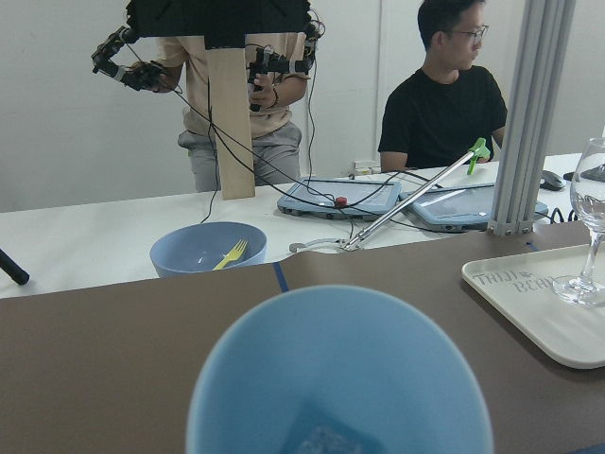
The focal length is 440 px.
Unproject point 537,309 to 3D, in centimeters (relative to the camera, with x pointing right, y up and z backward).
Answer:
(28.5, -9.7, -53.3)

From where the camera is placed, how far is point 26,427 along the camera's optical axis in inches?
15.63

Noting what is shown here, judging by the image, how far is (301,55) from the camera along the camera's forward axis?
1.33 metres

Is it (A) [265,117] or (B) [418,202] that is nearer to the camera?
(B) [418,202]

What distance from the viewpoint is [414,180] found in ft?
4.19

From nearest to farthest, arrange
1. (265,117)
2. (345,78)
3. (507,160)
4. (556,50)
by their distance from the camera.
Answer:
(556,50), (507,160), (265,117), (345,78)

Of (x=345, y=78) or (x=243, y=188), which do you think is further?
(x=345, y=78)

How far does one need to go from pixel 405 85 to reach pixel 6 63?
1805 millimetres

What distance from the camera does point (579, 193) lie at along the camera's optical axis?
1.665 ft

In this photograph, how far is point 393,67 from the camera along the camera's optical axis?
8.199 feet

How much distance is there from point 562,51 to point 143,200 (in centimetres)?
104.6

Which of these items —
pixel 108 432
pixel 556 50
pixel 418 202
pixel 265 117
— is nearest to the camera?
pixel 108 432

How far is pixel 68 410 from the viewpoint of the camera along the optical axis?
415 mm

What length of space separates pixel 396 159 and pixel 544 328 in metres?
1.14

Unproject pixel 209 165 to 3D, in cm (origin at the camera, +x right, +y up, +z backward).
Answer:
(-31.8, 21.9, -149.2)

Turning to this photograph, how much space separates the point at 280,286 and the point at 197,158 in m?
1.02

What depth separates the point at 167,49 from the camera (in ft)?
4.96

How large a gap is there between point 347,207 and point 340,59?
5.242 ft

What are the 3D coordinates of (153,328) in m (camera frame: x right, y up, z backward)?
(-0.179, -0.119, -0.527)

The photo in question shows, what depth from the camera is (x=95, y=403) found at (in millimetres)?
422

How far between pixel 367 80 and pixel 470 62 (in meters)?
1.06

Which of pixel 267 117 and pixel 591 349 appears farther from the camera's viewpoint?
pixel 267 117

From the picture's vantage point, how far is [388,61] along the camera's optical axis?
2.48 meters
